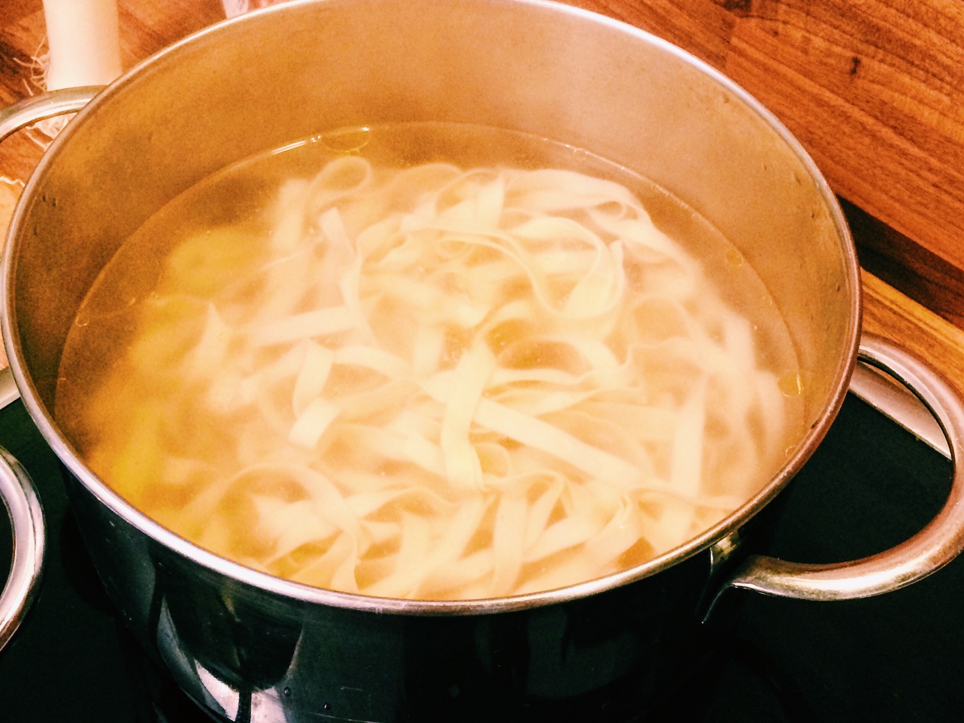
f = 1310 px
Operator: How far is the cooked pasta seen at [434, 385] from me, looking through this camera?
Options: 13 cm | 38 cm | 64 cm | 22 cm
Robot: 38 cm
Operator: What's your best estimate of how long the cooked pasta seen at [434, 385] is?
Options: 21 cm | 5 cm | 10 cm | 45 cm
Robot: 21 cm
